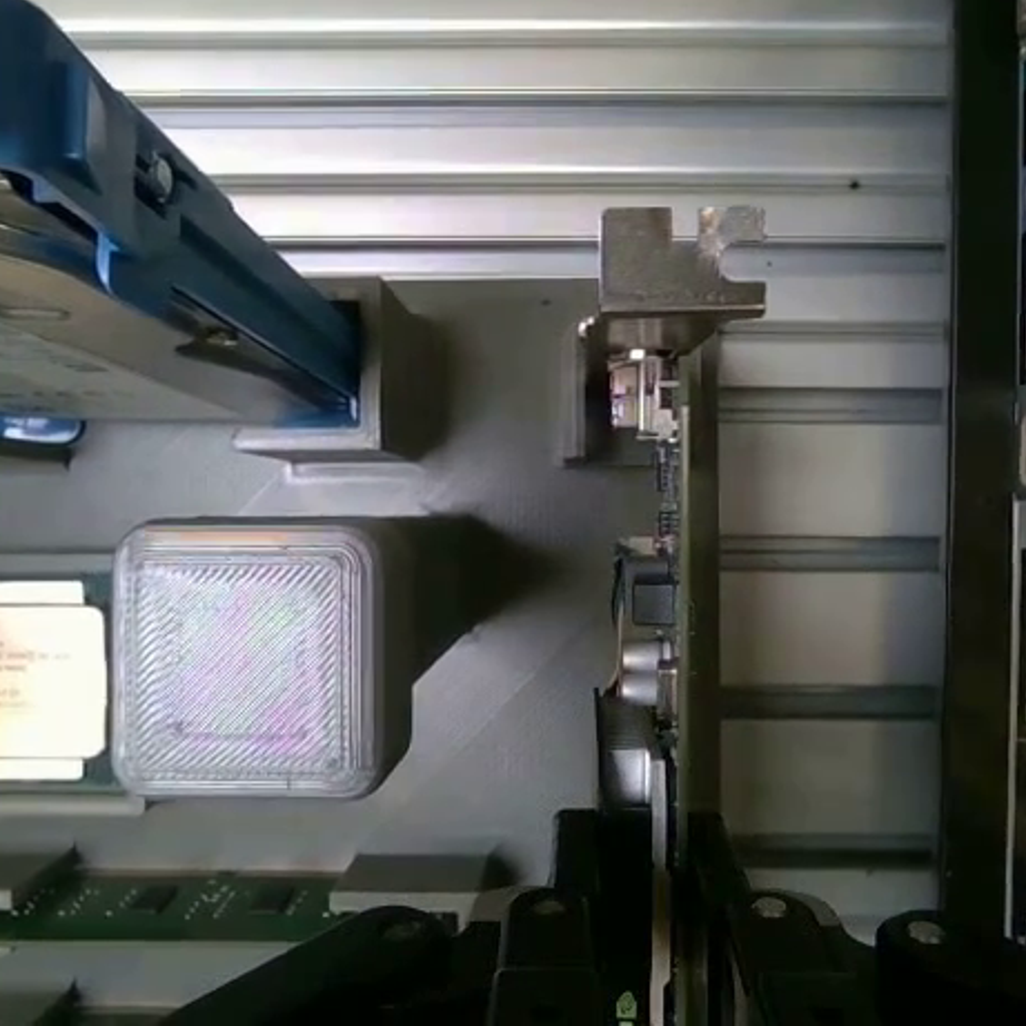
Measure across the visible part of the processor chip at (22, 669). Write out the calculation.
Physical span ≈ 3.8 cm
Edges: (22, 606), (22, 760)
Span in the image = 760 - 606 = 154 px
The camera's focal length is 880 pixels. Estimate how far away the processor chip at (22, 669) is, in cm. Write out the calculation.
Depth = focal length * physical span / span in the image = 880 * 3.8 / 154 = 21.7 cm
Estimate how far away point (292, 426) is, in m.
0.196
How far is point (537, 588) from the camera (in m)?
0.229
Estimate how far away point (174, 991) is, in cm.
22.5
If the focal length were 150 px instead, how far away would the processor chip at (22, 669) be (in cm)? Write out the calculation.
Depth = focal length * physical span / span in the image = 150 * 3.8 / 154 = 3.7 cm
